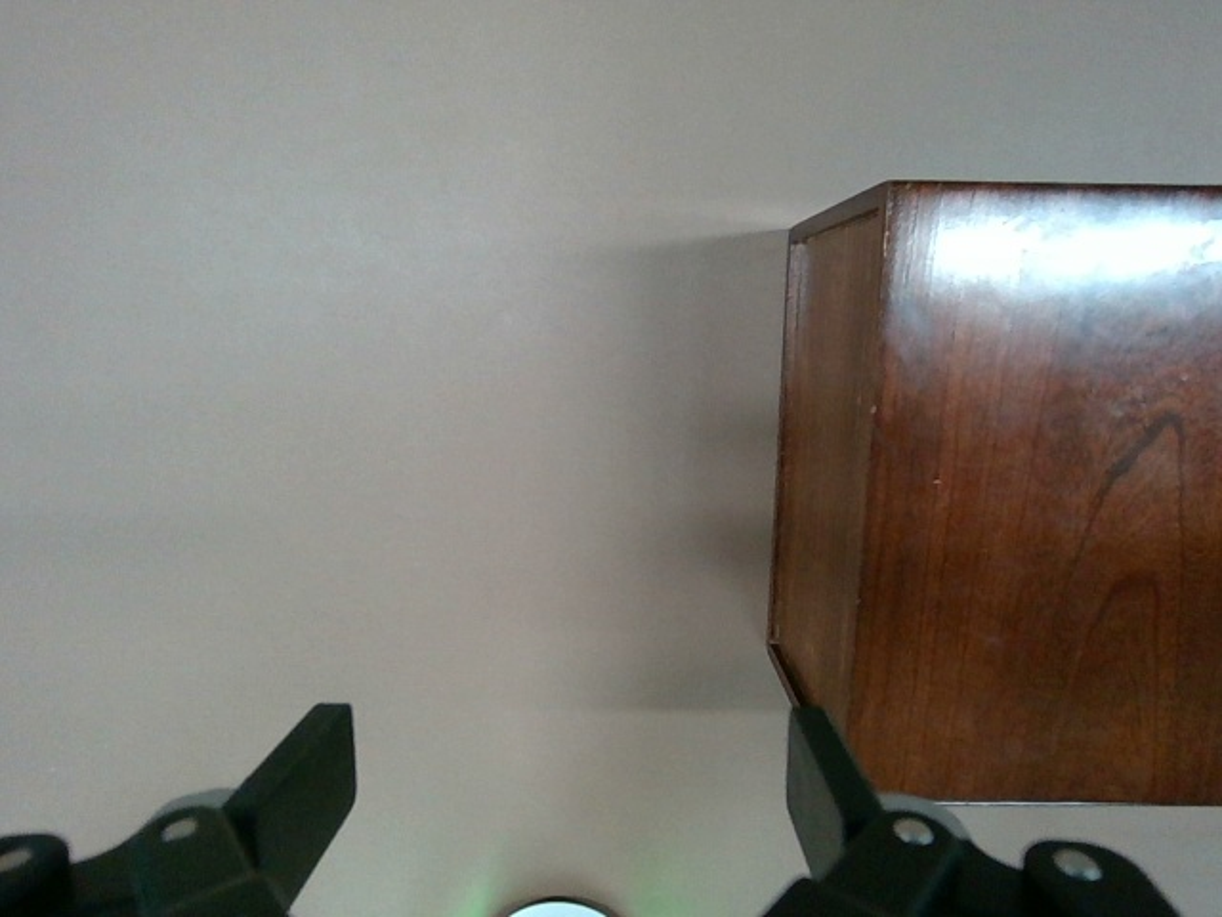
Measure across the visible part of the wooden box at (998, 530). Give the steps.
Actual span ≈ 33.8 cm
Endpoints: (994, 798), (1004, 186)
Span in the image = √((1004 − 994)² + (798 − 186)²) = 612 px
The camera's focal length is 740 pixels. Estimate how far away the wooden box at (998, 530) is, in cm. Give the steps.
Depth = focal length × actual span ÷ span in the image = 740 × 33.8 ÷ 612 = 40.9 cm
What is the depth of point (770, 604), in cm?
62.3
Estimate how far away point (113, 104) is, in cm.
55.0
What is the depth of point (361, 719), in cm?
64.8
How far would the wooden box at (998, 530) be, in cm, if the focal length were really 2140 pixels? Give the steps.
Depth = focal length × actual span ÷ span in the image = 2140 × 33.8 ÷ 612 = 118.2 cm
